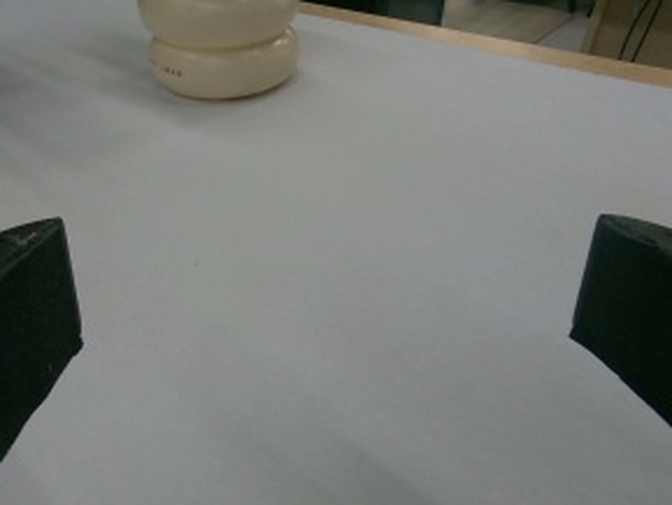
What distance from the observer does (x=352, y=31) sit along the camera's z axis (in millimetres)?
441

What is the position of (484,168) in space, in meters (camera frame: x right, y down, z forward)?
(0.075, -0.043, 0.265)

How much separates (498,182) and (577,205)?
3.6cm

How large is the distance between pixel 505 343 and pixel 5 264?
0.153 m

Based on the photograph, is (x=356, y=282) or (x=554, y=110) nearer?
(x=356, y=282)

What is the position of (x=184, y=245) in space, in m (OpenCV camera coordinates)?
(-0.065, -0.003, 0.211)

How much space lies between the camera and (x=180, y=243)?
0.213m

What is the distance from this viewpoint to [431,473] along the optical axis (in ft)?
0.463

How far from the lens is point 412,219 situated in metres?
0.230

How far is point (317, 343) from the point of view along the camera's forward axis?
0.174 metres

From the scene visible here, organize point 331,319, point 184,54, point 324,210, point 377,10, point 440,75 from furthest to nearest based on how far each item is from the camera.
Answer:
point 377,10
point 440,75
point 184,54
point 324,210
point 331,319

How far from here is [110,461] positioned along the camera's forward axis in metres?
0.138

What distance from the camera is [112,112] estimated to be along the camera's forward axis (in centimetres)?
30.9

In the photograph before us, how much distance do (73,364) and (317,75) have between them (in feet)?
0.883

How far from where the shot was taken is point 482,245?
0.711ft

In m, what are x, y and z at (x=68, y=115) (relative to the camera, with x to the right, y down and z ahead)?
(-0.170, -0.087, 0.304)

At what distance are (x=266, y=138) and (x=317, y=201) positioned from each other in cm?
7.0

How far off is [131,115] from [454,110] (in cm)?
20.2

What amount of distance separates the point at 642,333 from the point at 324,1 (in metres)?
1.563

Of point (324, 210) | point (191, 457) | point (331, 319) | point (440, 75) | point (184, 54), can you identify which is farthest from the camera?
point (440, 75)

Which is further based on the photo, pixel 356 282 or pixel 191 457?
pixel 356 282

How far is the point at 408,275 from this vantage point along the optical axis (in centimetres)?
20.1

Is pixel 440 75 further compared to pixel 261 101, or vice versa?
pixel 440 75
